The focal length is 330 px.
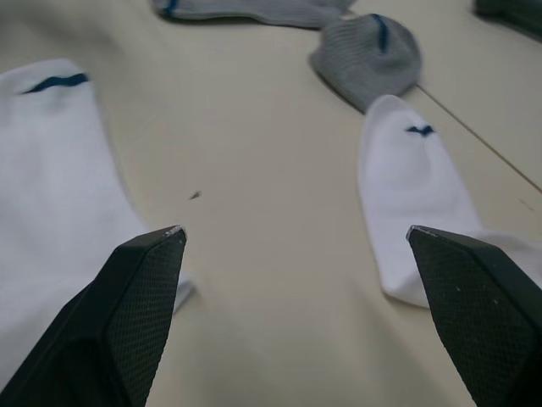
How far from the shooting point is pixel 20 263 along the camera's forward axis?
0.503 feet

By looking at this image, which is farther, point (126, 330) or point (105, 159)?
point (105, 159)

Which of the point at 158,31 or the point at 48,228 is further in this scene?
the point at 158,31

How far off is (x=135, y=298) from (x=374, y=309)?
0.135 metres

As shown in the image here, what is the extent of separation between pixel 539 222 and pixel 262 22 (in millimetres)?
282

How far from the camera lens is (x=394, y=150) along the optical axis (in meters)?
0.228

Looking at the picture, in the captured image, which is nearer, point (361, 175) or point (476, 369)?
point (476, 369)

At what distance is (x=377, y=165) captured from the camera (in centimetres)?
22.3

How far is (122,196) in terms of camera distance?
0.182 meters

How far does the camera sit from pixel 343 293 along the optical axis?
0.568ft

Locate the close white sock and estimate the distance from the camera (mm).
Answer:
(59, 196), 173 mm

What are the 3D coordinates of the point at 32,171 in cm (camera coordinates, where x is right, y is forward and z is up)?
(-12.9, 17.8, 1.6)

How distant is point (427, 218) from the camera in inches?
7.80

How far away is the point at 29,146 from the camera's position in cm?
18.6

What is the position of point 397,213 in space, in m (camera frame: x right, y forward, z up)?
(0.077, 0.200, -0.007)

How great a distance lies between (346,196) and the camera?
21.7 cm

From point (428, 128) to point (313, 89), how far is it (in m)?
0.095

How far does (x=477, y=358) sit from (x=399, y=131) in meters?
0.193
